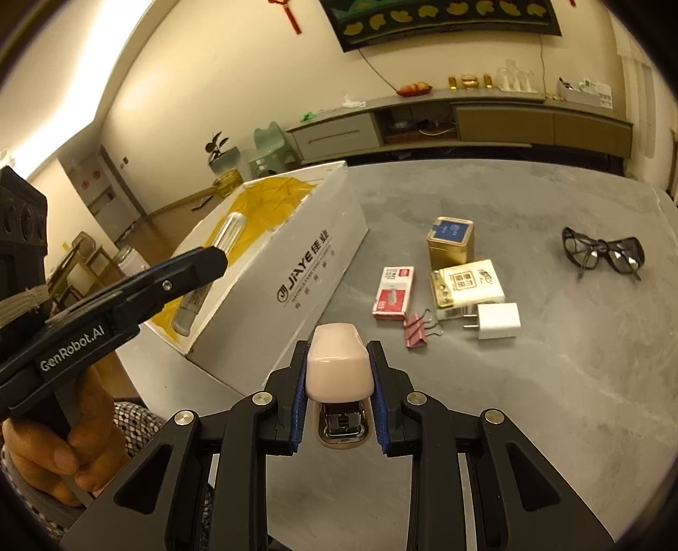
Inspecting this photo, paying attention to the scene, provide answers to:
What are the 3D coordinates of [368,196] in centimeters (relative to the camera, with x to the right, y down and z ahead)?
(6.3, -16.2, 48.5)

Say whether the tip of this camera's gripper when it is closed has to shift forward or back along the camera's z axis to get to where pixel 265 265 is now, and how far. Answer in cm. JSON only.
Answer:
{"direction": "forward", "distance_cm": 10.3}

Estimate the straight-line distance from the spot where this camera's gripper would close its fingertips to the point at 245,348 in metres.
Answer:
0.123

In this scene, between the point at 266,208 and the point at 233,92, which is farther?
the point at 233,92

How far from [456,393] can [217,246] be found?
22.1 centimetres

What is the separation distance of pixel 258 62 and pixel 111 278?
326.7 centimetres

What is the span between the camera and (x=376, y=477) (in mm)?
171

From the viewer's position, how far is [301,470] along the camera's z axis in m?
0.194

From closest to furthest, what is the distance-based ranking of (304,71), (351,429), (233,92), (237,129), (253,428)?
(253,428) < (351,429) < (304,71) < (233,92) < (237,129)

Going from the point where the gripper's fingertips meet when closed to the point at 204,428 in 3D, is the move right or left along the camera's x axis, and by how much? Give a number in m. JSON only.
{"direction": "left", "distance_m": 0.043}

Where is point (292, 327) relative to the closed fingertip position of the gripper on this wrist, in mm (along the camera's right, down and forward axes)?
(-48, 14, 142)

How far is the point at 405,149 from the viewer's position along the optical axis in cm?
158.8

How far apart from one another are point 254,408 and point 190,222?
114.53 inches

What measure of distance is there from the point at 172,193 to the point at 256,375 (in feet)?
13.145

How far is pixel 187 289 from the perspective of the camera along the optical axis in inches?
4.62

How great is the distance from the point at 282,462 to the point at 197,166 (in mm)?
3251

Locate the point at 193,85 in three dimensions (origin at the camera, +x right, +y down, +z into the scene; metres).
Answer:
(-1.381, -1.884, 1.711)

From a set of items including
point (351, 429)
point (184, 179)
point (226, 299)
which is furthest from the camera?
point (184, 179)

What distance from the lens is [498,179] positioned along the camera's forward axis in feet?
1.268

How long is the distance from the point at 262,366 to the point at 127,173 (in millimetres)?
5049

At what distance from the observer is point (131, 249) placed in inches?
19.02

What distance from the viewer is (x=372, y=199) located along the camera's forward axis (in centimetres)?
47.3

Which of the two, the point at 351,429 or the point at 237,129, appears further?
the point at 237,129

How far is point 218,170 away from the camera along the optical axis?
2084 mm

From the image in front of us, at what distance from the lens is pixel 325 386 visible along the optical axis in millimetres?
83

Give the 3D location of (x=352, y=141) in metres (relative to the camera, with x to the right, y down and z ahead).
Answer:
(0.101, -0.877, 1.492)

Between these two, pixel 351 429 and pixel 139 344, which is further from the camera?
pixel 139 344
